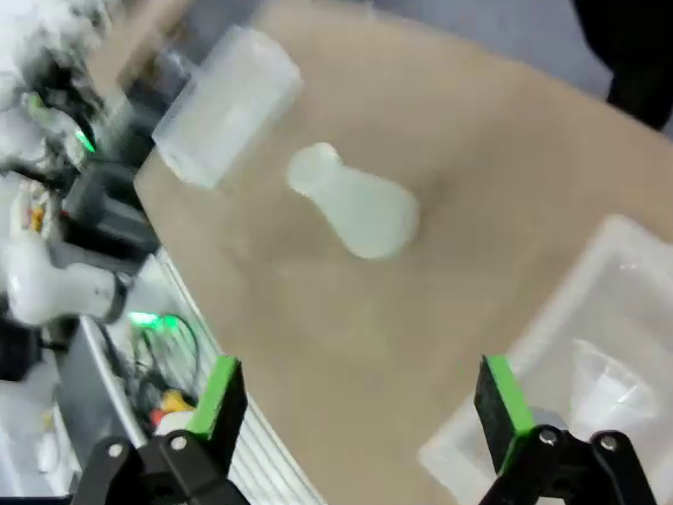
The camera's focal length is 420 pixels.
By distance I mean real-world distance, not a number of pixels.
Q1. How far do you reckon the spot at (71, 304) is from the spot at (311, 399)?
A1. ~55.6 centimetres

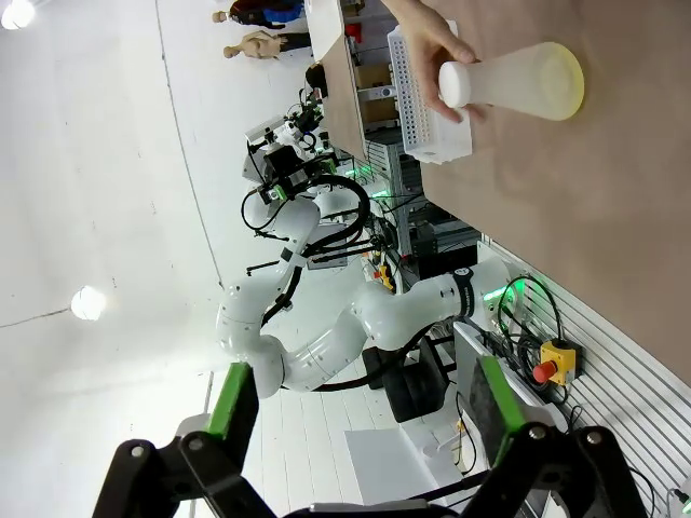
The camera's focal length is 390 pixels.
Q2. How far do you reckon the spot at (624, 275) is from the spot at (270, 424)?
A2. ~314.8 centimetres

